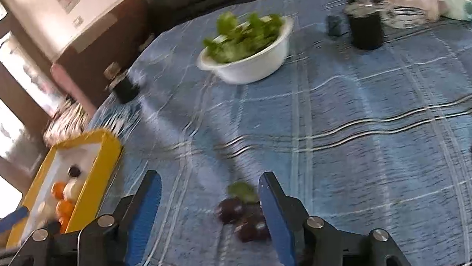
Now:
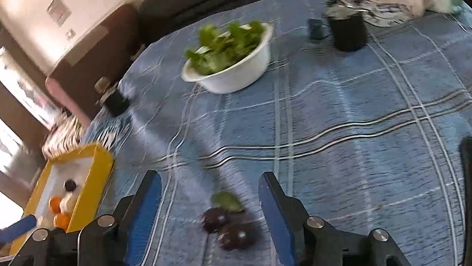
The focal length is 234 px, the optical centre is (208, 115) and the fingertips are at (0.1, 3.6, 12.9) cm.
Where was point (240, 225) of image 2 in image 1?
[257, 217]
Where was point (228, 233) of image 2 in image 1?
[245, 225]
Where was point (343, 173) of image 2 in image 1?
[362, 167]
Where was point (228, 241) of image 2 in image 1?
[245, 233]
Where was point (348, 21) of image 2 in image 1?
[366, 19]
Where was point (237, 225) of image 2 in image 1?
[254, 216]
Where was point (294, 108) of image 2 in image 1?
[313, 101]
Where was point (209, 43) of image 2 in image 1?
[228, 33]
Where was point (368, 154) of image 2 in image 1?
[386, 149]
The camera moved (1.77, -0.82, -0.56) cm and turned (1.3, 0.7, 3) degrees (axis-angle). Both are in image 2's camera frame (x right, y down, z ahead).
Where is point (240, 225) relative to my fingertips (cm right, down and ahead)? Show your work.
Match in image 1: (257, 217)
Lens distortion: too large to triangulate
Depth ≈ 18.6 cm
Right of the camera ≈ 2.8 cm
Down from the camera ≈ 9.6 cm
Offset = (right, down, depth) - fingertips = (2.8, 9.6, 18.6) - (0.1, 3.6, 12.9) = (2.7, 6.0, 5.7) cm
Between the fingers? no
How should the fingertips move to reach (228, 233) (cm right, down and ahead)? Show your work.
Match in image 1: (245, 225)
Lens distortion: too large to triangulate
Depth ≈ 18.5 cm
Right of the camera ≈ 1.7 cm
Down from the camera ≈ 10.3 cm
Offset = (right, down, depth) - fingertips = (1.7, 10.3, 18.5) - (0.1, 3.6, 12.9) = (1.6, 6.7, 5.6) cm
Between the fingers? no
